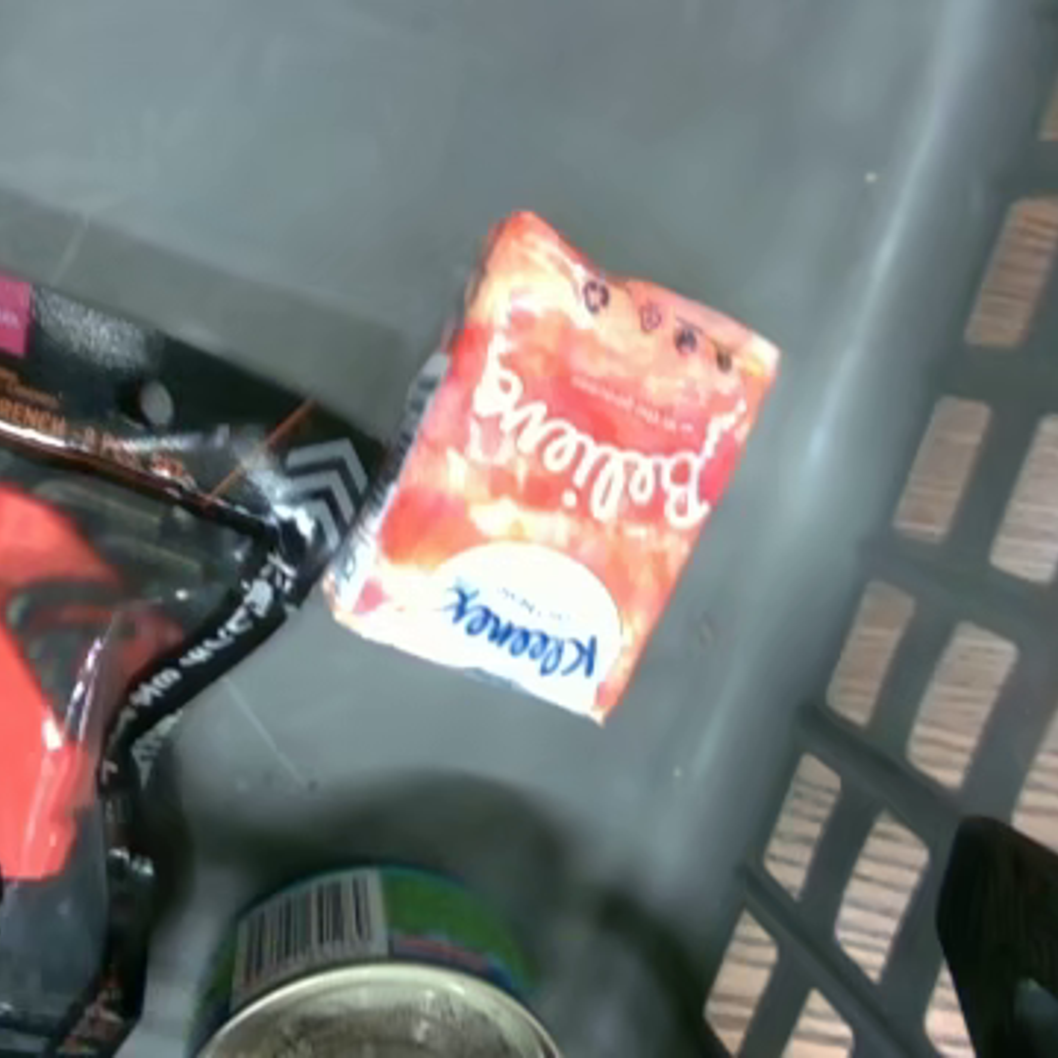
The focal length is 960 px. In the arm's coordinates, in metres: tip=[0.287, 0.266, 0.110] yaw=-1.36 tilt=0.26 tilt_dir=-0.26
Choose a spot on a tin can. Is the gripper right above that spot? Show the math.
Tin can: at (368, 965)
Spot straight below the gripper: (413, 644)
Offset right in the picture ≈ -0.009 m
Offset up in the picture ≈ -0.060 m
Picture right, in the arm's axes = (cos(yaw), sin(yaw)) = (cos(-1.36), sin(-1.36)) = (0.209, -0.978)
Picture up, in the arm's axes = (-sin(yaw), cos(yaw)) = (0.978, 0.209)
Move = offset right × picture right + offset up × picture up = -0.009 × (0.209, -0.978) + (-0.060) × (0.978, 0.209) = (-0.061, -0.004) m
New position = tip + move = (0.287, 0.266) + (-0.061, -0.004) = (0.226, 0.262) m
Length of the move = √((-0.061)² + (-0.004)²) = 0.061 m
Lined up (within 0.02 m)? 0.061 ≥ 0.02, so no
